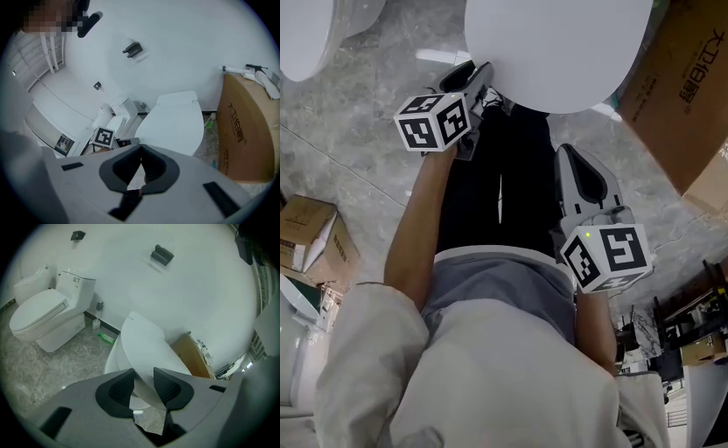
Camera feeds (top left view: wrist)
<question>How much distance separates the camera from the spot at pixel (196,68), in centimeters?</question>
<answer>44.1 cm.</answer>
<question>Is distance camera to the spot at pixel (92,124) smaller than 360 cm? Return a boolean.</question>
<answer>True</answer>
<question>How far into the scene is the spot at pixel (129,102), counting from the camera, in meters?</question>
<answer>0.955 m.</answer>
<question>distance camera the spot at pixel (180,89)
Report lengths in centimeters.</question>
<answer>67.6 cm.</answer>
